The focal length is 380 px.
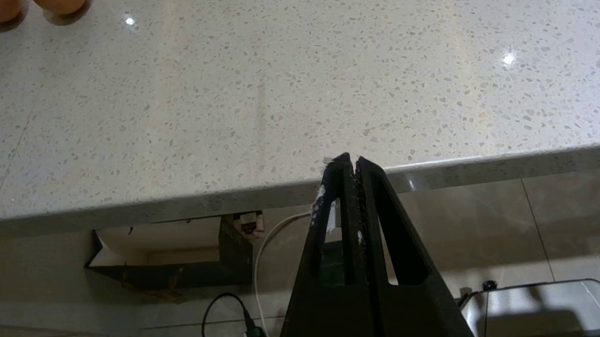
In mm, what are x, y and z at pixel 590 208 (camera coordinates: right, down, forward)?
(825, 112, 1023)

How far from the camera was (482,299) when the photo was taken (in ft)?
2.443

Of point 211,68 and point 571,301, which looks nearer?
point 211,68

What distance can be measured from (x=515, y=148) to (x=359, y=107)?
0.102 meters

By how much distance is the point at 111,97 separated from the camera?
0.999 feet

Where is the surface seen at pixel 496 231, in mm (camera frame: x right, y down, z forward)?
(560, 179, 1038)

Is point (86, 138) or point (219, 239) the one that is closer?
point (86, 138)

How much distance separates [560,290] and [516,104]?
68.2cm

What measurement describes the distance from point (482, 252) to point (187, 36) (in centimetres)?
98.5

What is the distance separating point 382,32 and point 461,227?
913mm

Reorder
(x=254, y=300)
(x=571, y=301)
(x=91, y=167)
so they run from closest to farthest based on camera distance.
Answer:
1. (x=91, y=167)
2. (x=571, y=301)
3. (x=254, y=300)

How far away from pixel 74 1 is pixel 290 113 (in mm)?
226

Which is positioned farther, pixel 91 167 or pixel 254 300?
pixel 254 300

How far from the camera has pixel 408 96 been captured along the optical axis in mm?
258

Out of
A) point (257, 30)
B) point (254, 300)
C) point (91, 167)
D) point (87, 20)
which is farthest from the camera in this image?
point (254, 300)

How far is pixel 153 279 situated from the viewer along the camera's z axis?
1011 mm

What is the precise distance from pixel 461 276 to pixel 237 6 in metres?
0.943

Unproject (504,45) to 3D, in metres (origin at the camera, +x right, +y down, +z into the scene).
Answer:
(0.145, -0.087, 0.263)

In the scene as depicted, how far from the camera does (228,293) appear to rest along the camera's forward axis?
113.0cm

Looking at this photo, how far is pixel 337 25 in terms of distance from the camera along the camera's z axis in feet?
0.976

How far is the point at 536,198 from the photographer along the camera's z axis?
3.480 ft

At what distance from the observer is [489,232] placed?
3.415 ft

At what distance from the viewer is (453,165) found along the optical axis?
23.3 cm
